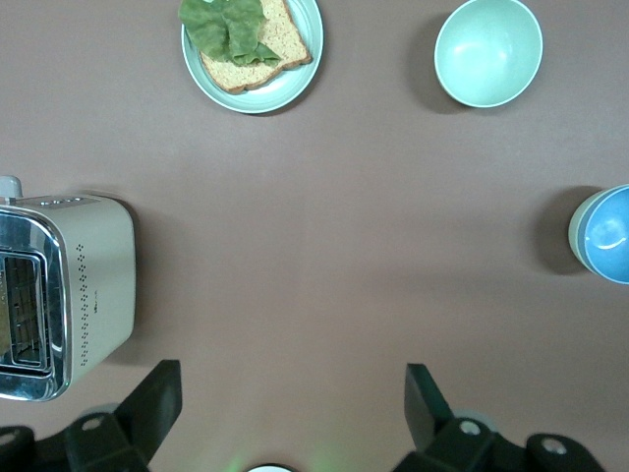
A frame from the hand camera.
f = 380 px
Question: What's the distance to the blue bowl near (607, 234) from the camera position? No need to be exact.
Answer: 54 centimeters.

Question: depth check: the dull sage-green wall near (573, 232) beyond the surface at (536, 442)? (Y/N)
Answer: Y.

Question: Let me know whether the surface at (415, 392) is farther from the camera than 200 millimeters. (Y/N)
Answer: N.

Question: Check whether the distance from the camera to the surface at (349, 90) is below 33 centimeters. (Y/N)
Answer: N.

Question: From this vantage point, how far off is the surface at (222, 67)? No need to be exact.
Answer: 53 centimeters.

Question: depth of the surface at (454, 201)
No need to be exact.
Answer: 57 centimeters.

